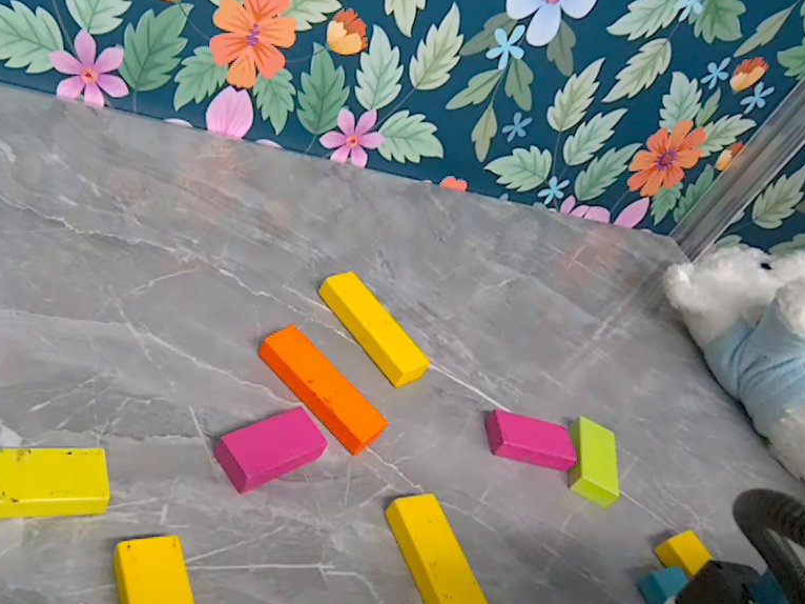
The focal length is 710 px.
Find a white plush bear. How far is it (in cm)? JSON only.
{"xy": [756, 302], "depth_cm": 59.1}
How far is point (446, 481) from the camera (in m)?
0.448
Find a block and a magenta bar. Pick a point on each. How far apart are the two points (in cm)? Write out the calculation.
Block: at (426, 539), depth ~ 39.4 cm
Magenta bar: at (272, 447), depth ~ 39.5 cm
Offset across the image ~ 9.8 cm
Depth offset = 39.5 - 39.4 = 0.1 cm
Straight-line distance = sqrt(offset across the image**2 + depth offset**2) = sqrt(9.8**2 + 0.1**2) = 9.8 cm
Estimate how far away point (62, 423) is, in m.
0.371
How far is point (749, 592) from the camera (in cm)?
29.4
